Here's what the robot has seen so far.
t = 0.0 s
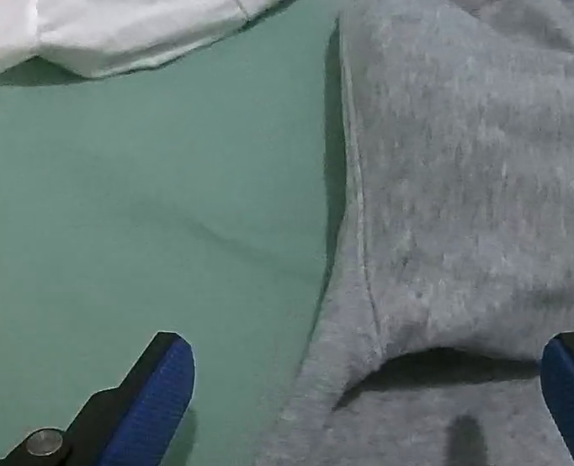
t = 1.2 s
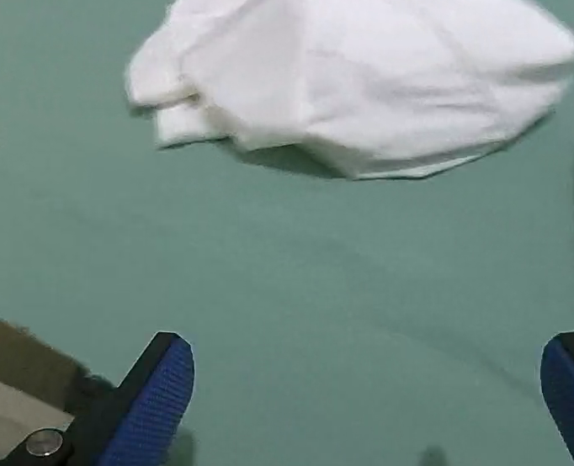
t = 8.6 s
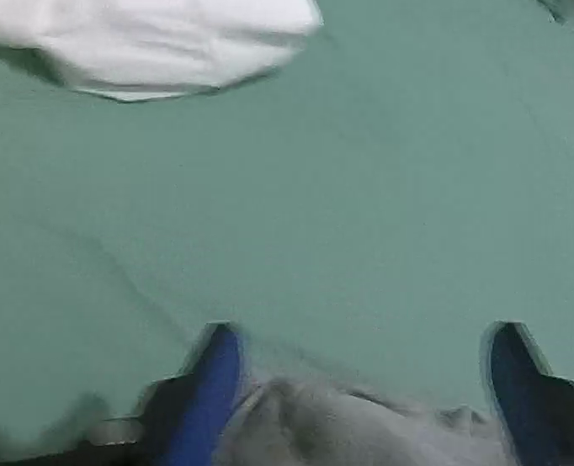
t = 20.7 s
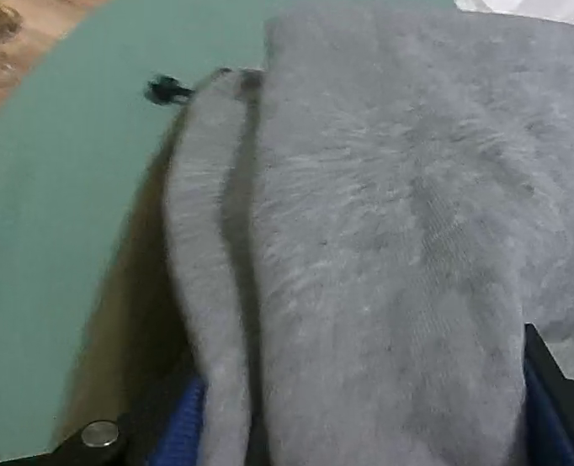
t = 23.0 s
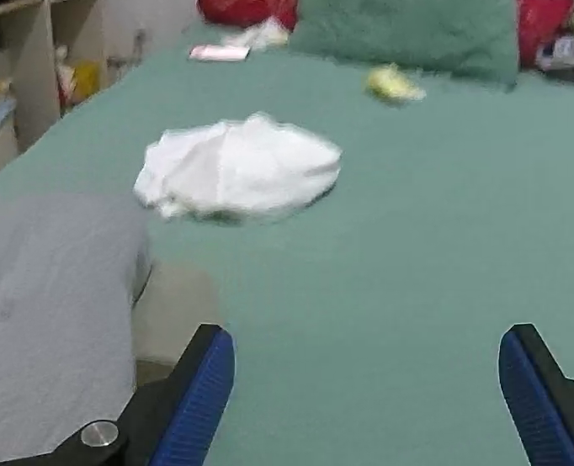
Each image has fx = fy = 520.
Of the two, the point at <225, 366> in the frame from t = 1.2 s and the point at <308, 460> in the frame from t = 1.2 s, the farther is the point at <225, 366> in the frame from t = 1.2 s.
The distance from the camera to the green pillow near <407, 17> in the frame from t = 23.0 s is 122 cm.
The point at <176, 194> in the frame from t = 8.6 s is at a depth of 28 cm.
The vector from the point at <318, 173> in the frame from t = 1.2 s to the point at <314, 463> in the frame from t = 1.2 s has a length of 15 cm.
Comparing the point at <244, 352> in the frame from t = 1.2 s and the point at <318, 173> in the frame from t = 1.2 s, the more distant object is the point at <318, 173> in the frame from t = 1.2 s.
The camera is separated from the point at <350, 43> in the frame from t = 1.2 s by 25 cm.
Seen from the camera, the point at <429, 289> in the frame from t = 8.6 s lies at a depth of 33 cm.
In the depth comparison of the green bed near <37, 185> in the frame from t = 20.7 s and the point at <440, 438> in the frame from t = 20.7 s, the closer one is the point at <440, 438> in the frame from t = 20.7 s.
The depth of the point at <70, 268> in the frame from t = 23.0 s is 35 cm.
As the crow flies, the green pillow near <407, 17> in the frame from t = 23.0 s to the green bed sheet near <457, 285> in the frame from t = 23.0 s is 91 cm.
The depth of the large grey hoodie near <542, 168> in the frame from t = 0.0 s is 15 cm.
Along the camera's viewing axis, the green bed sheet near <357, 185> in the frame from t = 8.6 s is 34 cm out.
